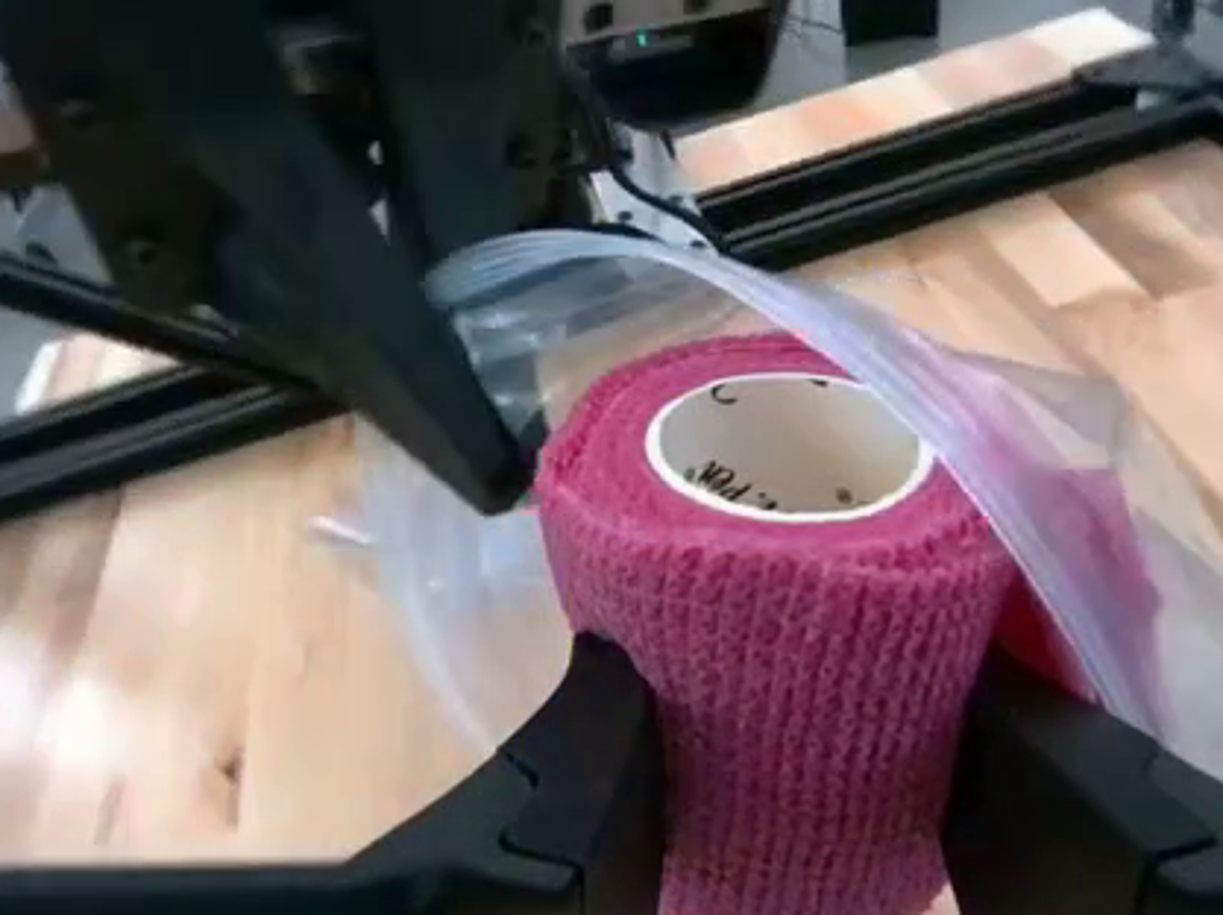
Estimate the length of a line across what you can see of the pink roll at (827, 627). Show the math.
Real size ≈ 3.4 cm
Opposite edges: (651, 685), (1013, 568)
Size in the image = √((1013 − 651)² + (685 − 568)²) = 380 px
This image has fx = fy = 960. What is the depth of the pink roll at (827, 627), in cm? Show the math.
Distance = focal length × real size / size in the image = 960 × 3.4 / 380 = 8.6 cm
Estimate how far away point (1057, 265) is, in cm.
47.5
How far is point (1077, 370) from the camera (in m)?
0.423
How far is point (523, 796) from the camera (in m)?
0.068
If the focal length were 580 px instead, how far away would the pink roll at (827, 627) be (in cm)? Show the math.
Distance = focal length × real size / size in the image = 580 × 3.4 / 380 = 5.2 cm
